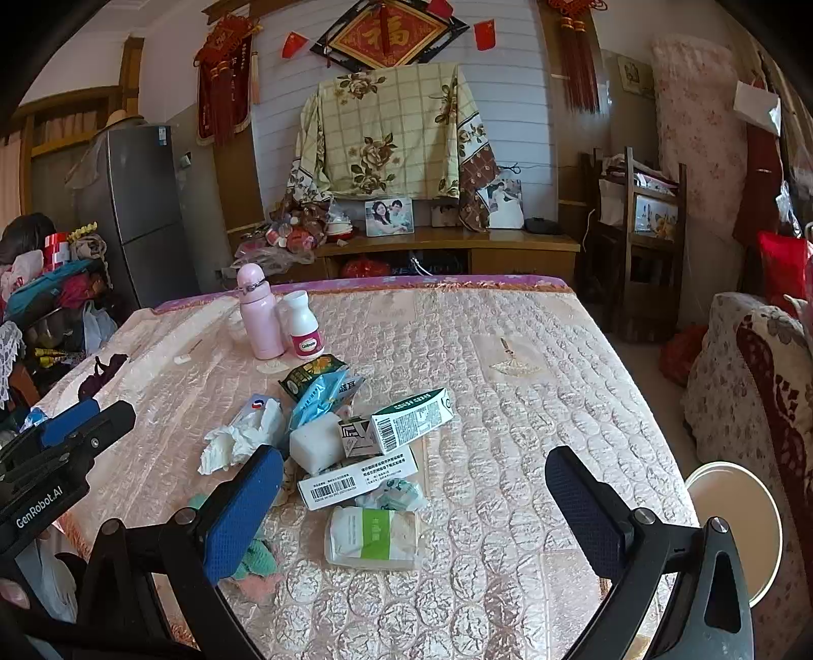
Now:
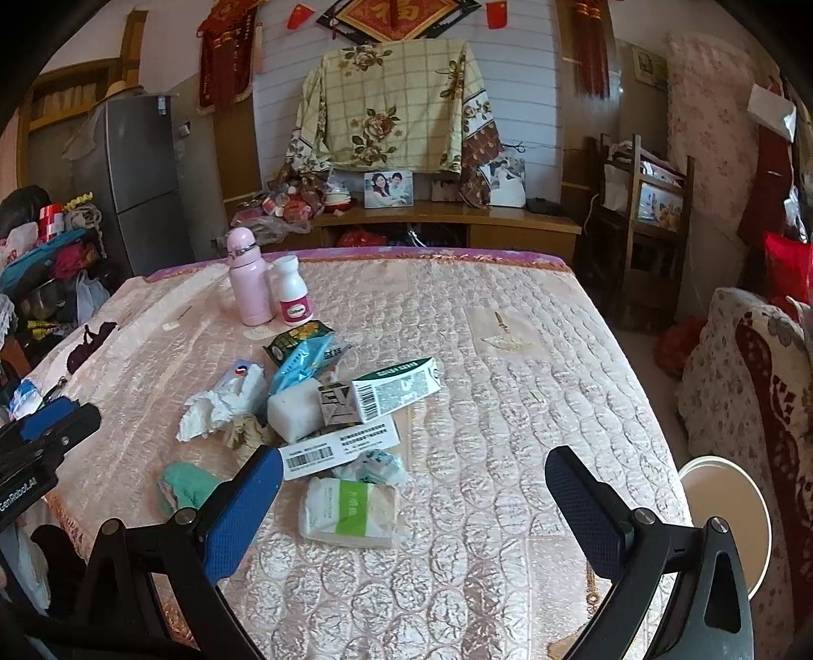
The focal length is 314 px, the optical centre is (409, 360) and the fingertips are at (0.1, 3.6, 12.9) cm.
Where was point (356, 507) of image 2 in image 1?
[378, 533]
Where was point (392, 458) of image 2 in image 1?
[411, 485]
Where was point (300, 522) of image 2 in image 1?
[326, 549]
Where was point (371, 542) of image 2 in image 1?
[395, 565]
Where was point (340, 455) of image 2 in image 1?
[362, 485]
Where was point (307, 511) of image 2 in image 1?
[332, 538]
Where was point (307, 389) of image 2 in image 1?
[327, 424]
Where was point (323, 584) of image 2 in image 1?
[350, 606]
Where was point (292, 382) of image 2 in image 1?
[311, 416]
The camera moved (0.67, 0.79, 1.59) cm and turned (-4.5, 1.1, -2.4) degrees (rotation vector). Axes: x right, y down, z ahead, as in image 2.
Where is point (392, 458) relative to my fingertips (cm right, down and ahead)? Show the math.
Same point in image 1: (411, 485)
Lens distortion: small
Corrected for the turn = (411, 485) rotated by (4.5, -1.1, 2.4) degrees = (400, 457)
Disparity in x = 400 − 392 = 8 px, too small to triangulate
Depth by eye ≈ 23.6 cm
Right of the camera ≈ -1.4 cm
Down from the camera ≈ 7.6 cm
Offset = (right, down, depth) − fingertips = (-1.4, 7.6, 23.6) − (0.1, 3.6, 12.9) = (-1.5, 4.0, 10.7) cm
Is that point where the fingertips would close? no
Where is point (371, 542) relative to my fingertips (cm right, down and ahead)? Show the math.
Same point in image 1: (395, 565)
Lens distortion: too large to triangulate
Depth by eye ≈ 20.3 cm
Right of the camera ≈ -2.8 cm
Down from the camera ≈ 13.5 cm
Offset = (right, down, depth) − fingertips = (-2.8, 13.5, 20.3) − (0.1, 3.6, 12.9) = (-2.9, 9.9, 7.4) cm
Is that point where the fingertips would close? no
